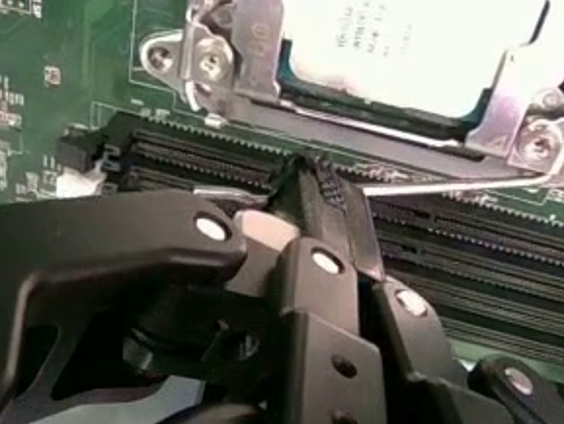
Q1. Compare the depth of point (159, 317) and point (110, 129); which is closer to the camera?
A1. Point (159, 317) sits closer.

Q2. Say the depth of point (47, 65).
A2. Estimated at 18 cm.

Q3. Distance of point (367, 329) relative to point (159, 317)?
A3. Estimated: 3 cm.

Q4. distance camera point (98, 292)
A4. Looks like 10 cm.

